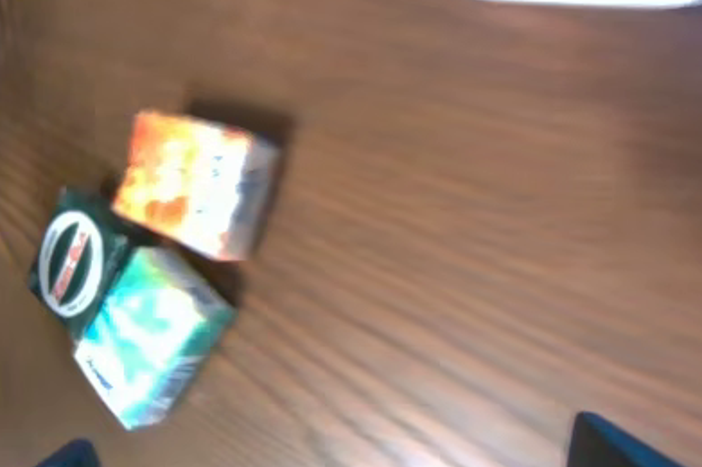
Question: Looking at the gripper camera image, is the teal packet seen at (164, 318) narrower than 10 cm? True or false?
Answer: true

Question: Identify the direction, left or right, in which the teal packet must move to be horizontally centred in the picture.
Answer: right

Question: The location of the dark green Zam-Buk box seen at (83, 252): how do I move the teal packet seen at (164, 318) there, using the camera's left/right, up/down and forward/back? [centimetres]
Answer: left by 5.2 cm, up by 3.1 cm and forward by 3.7 cm

